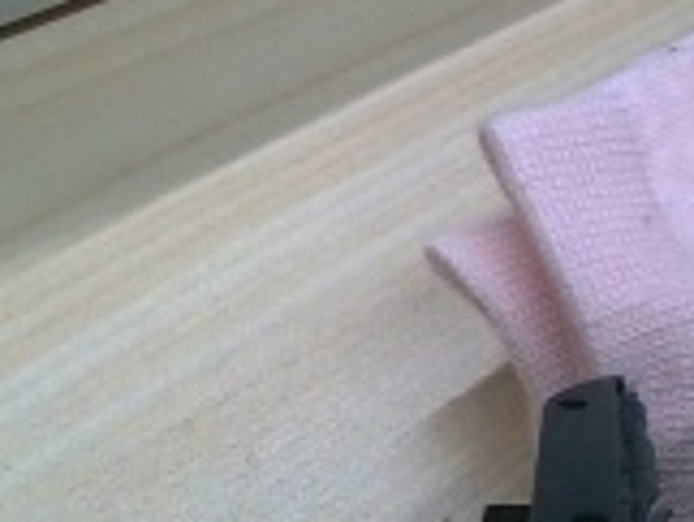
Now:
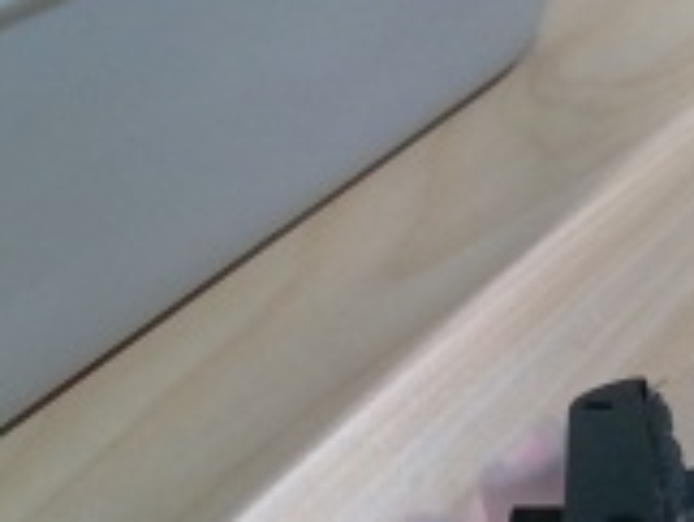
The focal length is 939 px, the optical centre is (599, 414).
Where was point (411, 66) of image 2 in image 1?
out of view
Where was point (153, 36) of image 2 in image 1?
out of view
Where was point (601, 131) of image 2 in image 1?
out of view
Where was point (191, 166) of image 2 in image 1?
out of view
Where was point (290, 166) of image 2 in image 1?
out of view
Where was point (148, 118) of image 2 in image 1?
out of view
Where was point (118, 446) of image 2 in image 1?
out of view
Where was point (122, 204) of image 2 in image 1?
out of view
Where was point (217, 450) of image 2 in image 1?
out of view
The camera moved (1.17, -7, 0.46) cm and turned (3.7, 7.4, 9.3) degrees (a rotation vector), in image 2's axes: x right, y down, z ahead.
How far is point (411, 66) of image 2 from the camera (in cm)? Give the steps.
Match in image 1: out of view, so can't triangulate
Depth: about 20.5 cm
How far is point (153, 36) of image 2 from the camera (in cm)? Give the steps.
Match in image 1: out of view, so can't triangulate
Depth: about 13.7 cm
